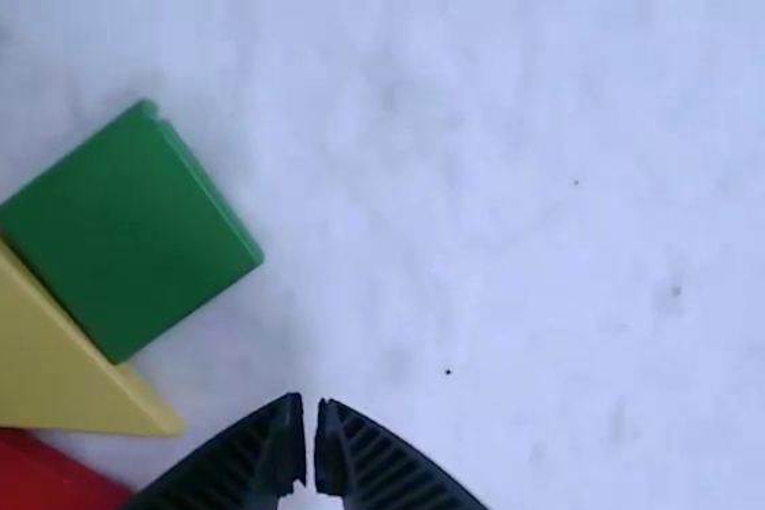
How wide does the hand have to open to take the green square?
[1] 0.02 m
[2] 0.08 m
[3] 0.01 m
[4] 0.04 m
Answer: [4] 0.04 m
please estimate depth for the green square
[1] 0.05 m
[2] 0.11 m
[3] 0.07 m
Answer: [2] 0.11 m
